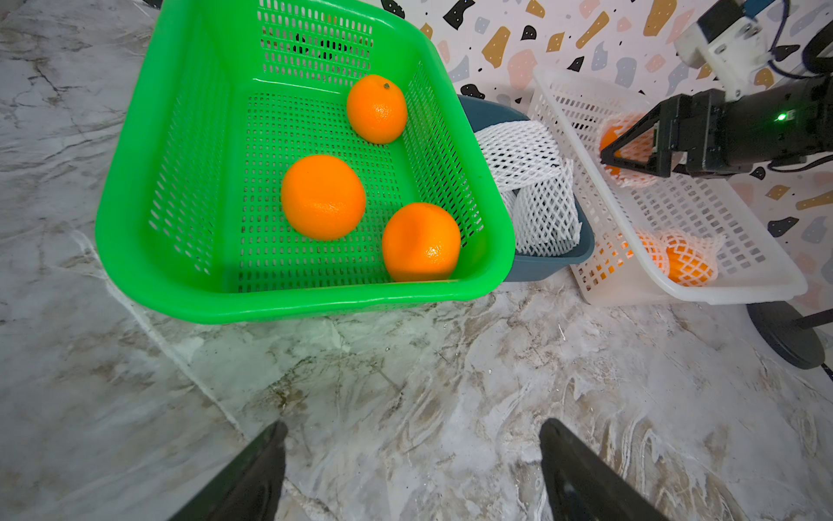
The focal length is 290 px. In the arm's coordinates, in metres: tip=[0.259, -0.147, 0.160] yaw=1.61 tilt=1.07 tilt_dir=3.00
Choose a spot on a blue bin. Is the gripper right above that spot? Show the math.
Blue bin: pixel (484, 113)
Going straight down, the gripper lands at: (348, 455)
Error right in the image ≈ 0.131 m
Error up in the image ≈ 0.371 m
Image right, in the arm's axes = (cos(yaw), sin(yaw)) = (cos(1.61), sin(1.61)) = (-0.039, 0.999)
Image up, in the arm's axes = (-sin(yaw), cos(yaw)) = (-0.999, -0.039)
Move = error right × image right + error up × image up = 0.131 × (-0.039, 0.999) + 0.371 × (-0.999, -0.039) = (-0.376, 0.116) m
New position = tip + move = (0.259, -0.147) + (-0.376, 0.116) = (-0.117, -0.031) m
Distance to move = √((-0.376)² + 0.116²) = 0.393 m
Lined up (within 0.02 m)? 0.393 ≥ 0.02, so no
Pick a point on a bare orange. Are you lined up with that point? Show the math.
Bare orange: pixel (377, 109)
Going straight down, the gripper lands at: (348, 455)
Error right in the image ≈ -0.012 m (measured parallel to the ground, though from here the point appears right of the landing spot)
Error up in the image ≈ 0.318 m
Image right, in the arm's axes = (cos(yaw), sin(yaw)) = (cos(1.61), sin(1.61)) = (-0.039, 0.999)
Image up, in the arm's axes = (-sin(yaw), cos(yaw)) = (-0.999, -0.039)
Move = error right × image right + error up × image up = -0.012 × (-0.039, 0.999) + 0.318 × (-0.999, -0.039) = (-0.317, -0.024) m
New position = tip + move = (0.259, -0.147) + (-0.317, -0.024) = (-0.058, -0.171) m
Distance to move = √((-0.317)² + (-0.024)²) = 0.318 m
Lined up (within 0.02 m)? 0.318 ≥ 0.02, so no
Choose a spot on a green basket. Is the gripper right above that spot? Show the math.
Green basket: pixel (253, 67)
Going straight down, the gripper lands at: (348, 455)
Error right in the image ≈ -0.159 m
Error up in the image ≈ 0.368 m
Image right, in the arm's axes = (cos(yaw), sin(yaw)) = (cos(1.61), sin(1.61)) = (-0.039, 0.999)
Image up, in the arm's axes = (-sin(yaw), cos(yaw)) = (-0.999, -0.039)
Move = error right × image right + error up × image up = -0.159 × (-0.039, 0.999) + 0.368 × (-0.999, -0.039) = (-0.361, -0.173) m
New position = tip + move = (0.259, -0.147) + (-0.361, -0.173) = (-0.102, -0.320) m
Distance to move = √((-0.361)² + (-0.173)²) = 0.400 m
Lined up (within 0.02 m)? 0.400 ≥ 0.02, so no
